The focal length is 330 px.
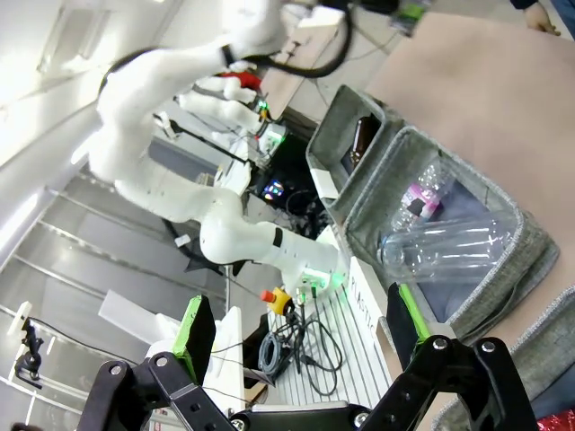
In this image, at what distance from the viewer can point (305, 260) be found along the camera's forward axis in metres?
0.890

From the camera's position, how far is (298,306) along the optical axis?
38.17 inches

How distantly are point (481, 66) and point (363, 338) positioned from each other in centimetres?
64.3

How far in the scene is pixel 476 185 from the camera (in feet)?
1.470

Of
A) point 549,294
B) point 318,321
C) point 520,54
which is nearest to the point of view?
point 549,294

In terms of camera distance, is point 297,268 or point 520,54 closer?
point 520,54

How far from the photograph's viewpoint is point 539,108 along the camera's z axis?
1.260 feet

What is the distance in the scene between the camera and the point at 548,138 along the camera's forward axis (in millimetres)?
358

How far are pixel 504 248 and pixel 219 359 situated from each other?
1003 mm

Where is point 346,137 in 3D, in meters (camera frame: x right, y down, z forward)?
(0.198, -0.268, 0.962)

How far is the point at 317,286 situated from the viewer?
2.964 ft

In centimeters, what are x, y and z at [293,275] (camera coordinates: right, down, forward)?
(3.5, 14.1, 92.9)

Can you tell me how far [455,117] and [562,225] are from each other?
384mm

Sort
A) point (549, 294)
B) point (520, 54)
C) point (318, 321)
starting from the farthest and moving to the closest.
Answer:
point (318, 321), point (520, 54), point (549, 294)

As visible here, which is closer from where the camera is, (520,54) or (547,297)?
(547,297)

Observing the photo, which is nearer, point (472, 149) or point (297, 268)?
point (472, 149)

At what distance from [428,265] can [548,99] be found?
35.4 cm

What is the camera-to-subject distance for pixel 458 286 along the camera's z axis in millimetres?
445

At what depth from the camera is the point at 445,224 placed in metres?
0.508

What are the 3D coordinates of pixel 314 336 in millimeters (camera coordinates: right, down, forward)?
(85, 287, 815)

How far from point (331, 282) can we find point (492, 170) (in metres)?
0.506

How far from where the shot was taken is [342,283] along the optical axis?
2.608 feet

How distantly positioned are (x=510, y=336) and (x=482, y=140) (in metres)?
0.359
